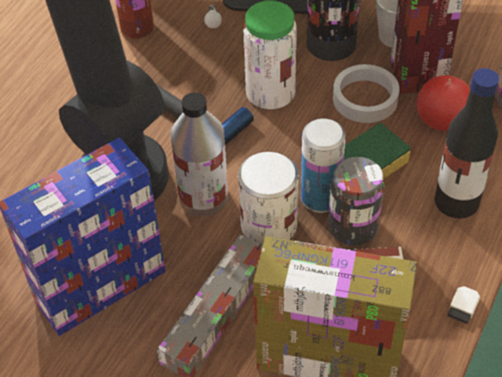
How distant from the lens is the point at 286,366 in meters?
1.12

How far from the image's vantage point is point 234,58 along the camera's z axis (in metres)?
1.47

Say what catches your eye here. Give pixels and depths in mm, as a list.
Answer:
- jar [355,200]: 1173 mm

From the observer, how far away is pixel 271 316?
1037 millimetres

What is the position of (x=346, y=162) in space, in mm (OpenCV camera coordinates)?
(118, -33, 1191)

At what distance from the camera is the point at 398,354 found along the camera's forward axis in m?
1.04

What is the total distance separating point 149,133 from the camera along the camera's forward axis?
4.513ft

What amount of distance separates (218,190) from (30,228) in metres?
0.30

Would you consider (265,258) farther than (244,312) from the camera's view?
No

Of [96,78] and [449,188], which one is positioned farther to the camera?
[449,188]

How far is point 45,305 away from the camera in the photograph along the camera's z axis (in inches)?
44.73

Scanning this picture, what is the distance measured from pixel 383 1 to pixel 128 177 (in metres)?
0.59

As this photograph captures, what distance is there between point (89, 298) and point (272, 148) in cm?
35.1

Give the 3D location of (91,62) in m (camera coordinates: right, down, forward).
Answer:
(-0.185, -0.146, 1.114)

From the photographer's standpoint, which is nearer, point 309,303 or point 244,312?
point 309,303

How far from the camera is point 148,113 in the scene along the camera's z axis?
3.953ft

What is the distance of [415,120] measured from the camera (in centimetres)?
137.8

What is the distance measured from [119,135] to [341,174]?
27.6 cm
